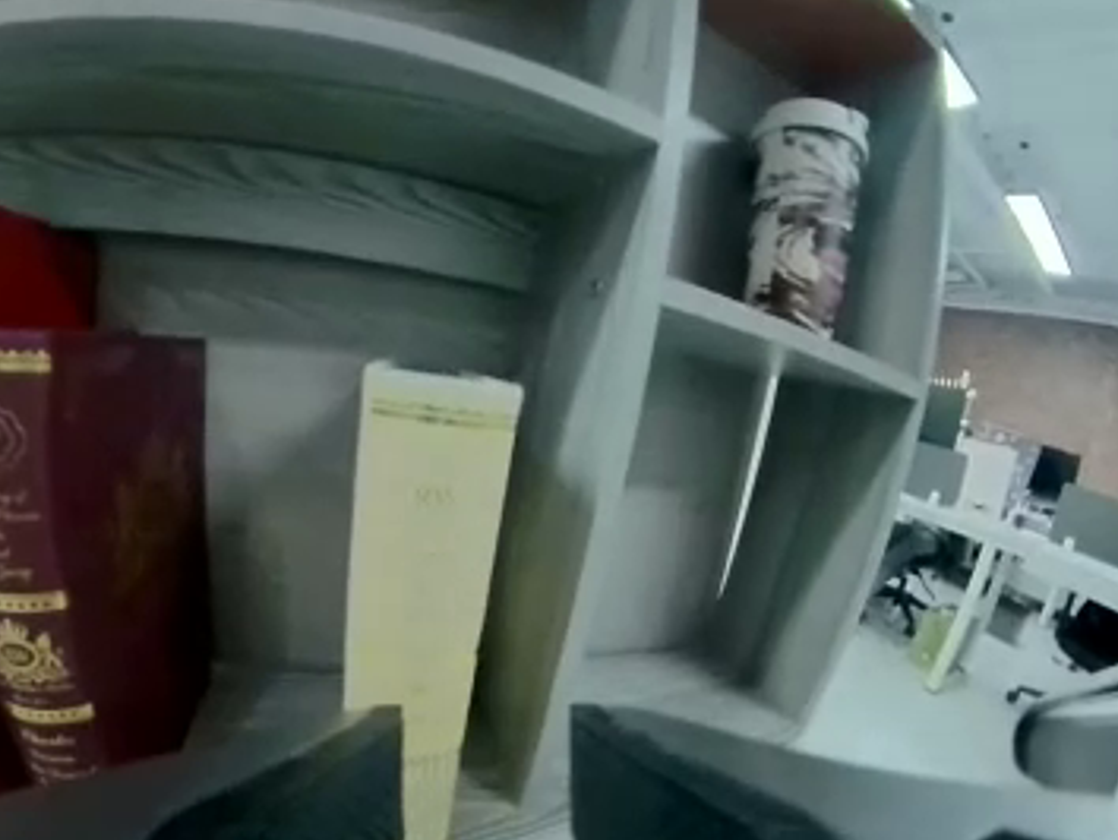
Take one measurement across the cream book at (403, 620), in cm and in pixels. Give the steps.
Real size ≈ 4.5 cm
Opposite edges: (344, 613), (482, 630)
Apparent size = √((482 − 344)² + (630 − 613)²) = 139 px
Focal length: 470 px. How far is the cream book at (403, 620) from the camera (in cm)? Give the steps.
Distance = focal length × real size / apparent size = 470 × 4.5 / 139 = 15.2 cm
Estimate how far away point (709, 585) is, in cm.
42.5
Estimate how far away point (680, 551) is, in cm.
40.2
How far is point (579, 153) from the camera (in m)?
0.183
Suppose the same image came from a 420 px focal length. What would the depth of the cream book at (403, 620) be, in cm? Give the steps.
Distance = focal length × real size / apparent size = 420 × 4.5 / 139 = 13.6 cm
